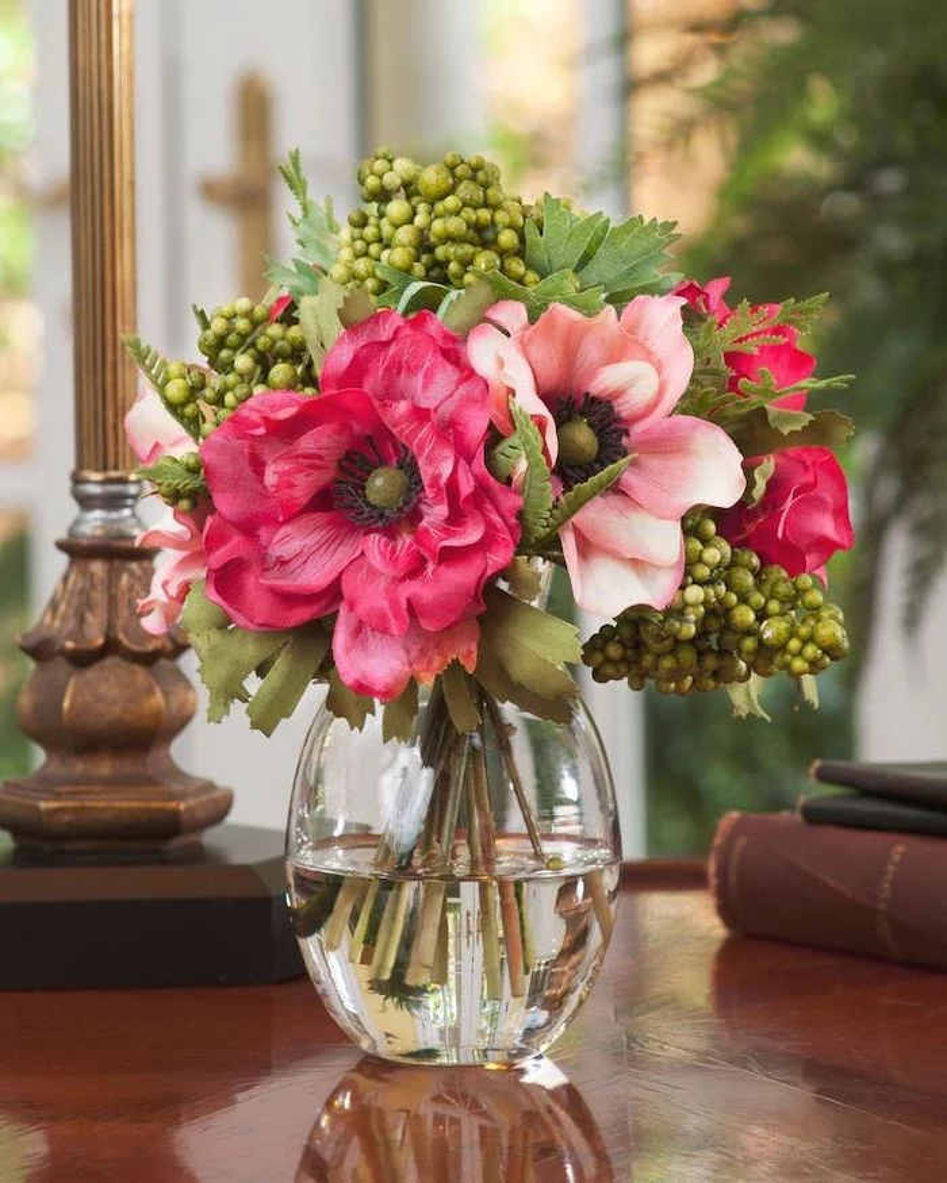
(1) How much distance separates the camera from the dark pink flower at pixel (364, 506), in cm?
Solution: Around 83.0 centimetres.
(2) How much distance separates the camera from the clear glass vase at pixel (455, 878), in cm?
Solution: Around 87.7 centimetres.
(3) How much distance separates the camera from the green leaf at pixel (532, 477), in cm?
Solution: Around 81.8 centimetres.
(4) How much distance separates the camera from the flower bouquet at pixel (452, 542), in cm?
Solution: Around 80.5 centimetres.
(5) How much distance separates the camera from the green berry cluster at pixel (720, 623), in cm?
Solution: Around 84.9 centimetres.
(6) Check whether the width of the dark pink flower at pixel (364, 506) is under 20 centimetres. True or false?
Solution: True.
